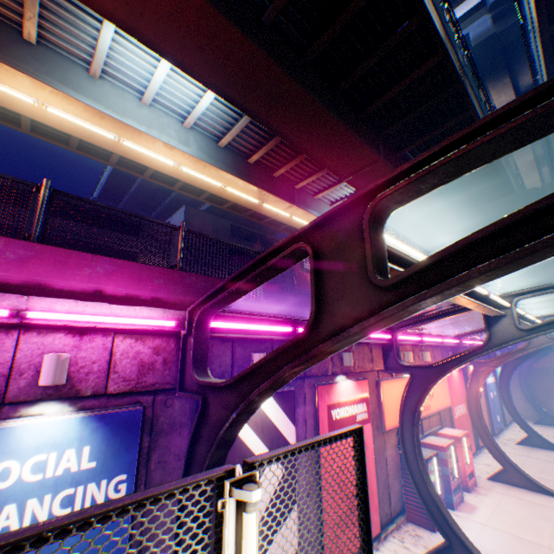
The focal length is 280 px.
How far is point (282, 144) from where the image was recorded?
13.8m

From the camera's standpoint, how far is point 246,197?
604 inches

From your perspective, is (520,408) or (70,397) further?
(520,408)

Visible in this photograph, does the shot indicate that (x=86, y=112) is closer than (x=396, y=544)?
No

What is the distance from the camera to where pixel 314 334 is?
9.19 feet

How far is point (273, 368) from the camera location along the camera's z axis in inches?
124

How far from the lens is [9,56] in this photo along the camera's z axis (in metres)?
8.42

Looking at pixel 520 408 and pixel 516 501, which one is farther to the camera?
pixel 520 408

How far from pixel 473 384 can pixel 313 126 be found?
13.8m

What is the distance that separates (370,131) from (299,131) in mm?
3723

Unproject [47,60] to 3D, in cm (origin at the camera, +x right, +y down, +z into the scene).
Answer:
(-755, -712, 910)

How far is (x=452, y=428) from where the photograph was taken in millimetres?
13828

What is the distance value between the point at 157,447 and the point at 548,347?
71.5ft

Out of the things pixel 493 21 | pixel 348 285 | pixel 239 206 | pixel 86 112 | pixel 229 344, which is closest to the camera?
pixel 348 285

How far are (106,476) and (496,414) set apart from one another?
957 inches

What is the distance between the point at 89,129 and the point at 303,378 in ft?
39.7

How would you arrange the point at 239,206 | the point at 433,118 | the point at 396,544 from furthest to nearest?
the point at 239,206 > the point at 433,118 > the point at 396,544

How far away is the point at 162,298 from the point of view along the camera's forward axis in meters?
5.45

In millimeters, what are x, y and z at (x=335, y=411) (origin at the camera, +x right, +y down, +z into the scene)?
(1689, 3891, 8008)

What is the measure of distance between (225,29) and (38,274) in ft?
25.3

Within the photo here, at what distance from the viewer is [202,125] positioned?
12.5m

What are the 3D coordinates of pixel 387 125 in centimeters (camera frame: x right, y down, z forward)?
(507, -694, 1273)

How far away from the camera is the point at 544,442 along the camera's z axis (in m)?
16.0
